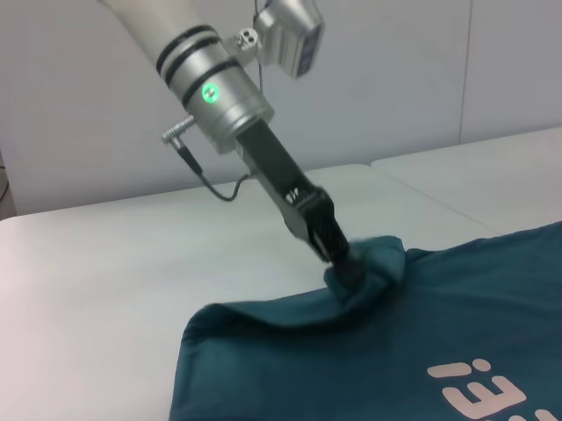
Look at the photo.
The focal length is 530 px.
Query: how far point column 51, row 360 from the pale wall seen at column 421, row 71
(in m) Format: JSON
Result: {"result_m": 0.755}
Query: What is the depth value of point column 31, row 46 (m)? Format: JSON
Result: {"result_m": 0.743}
Query: i need the depth for the pale wall seen at column 421, row 71
(in m) Format: JSON
Result: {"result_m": 0.946}
Query: Compare the depth of point column 157, row 243 and point column 51, row 360. Which is farther? Format: JSON
Result: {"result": "point column 157, row 243"}
Query: In this picture, how far from the camera is point column 91, row 51 (m)? Format: JSON
Result: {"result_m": 0.769}
Query: How far away from the viewer does point column 136, row 328 sit (m)? Format: JSON
Result: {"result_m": 0.503}
